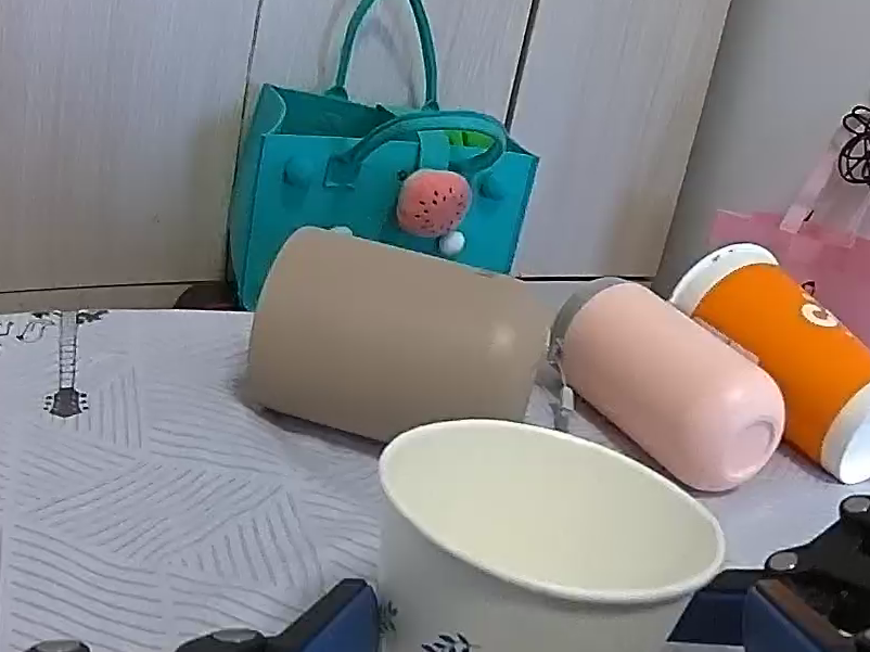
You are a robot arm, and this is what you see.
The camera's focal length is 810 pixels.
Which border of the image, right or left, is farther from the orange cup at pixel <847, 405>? Left
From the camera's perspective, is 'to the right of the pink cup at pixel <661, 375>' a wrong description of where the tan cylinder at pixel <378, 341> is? Yes
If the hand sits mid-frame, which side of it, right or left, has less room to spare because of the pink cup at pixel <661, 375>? Right
